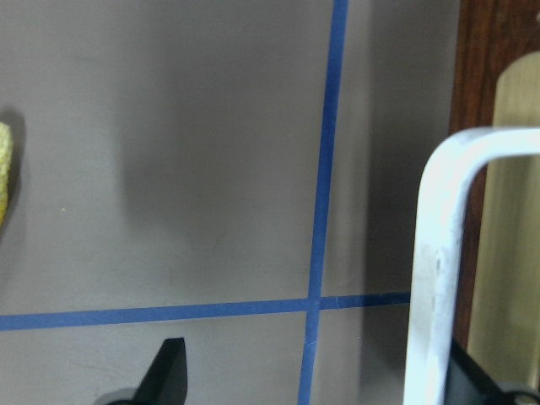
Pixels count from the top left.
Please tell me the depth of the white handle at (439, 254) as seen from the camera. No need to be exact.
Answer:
About 0.14 meters.
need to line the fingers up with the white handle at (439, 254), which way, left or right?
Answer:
Right.
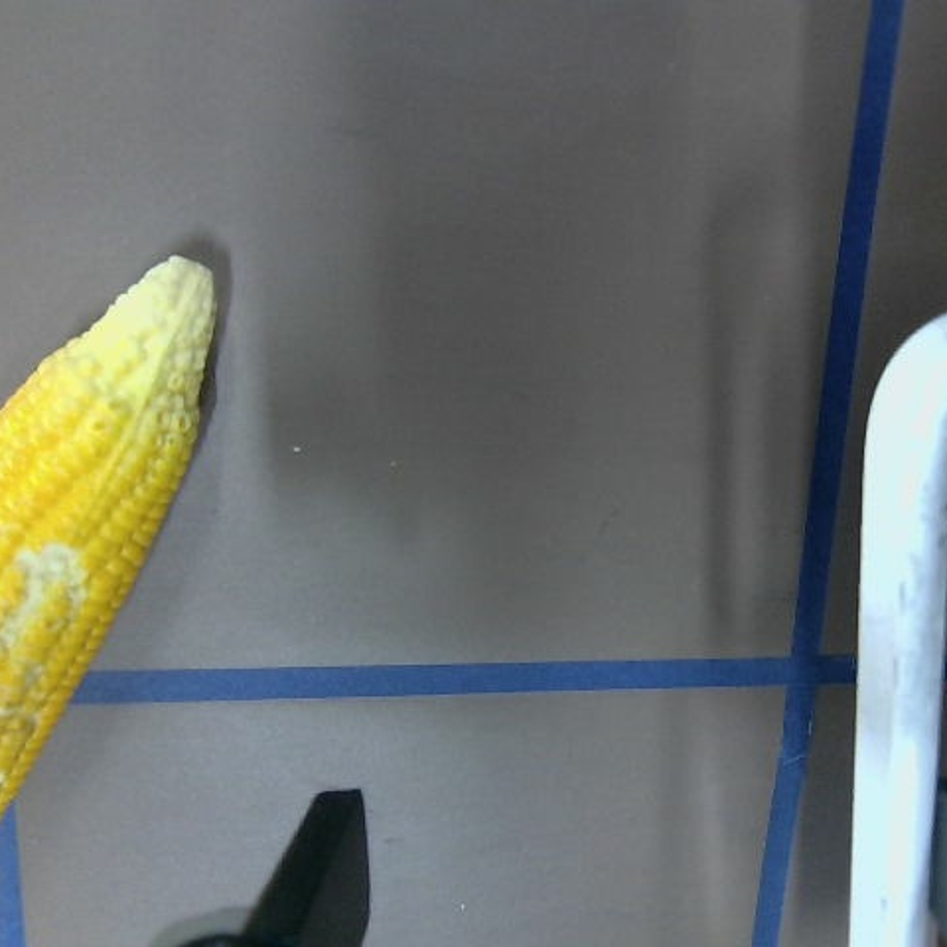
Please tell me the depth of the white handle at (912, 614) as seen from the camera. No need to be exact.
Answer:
About 0.13 meters.
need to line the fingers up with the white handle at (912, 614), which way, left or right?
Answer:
Right.
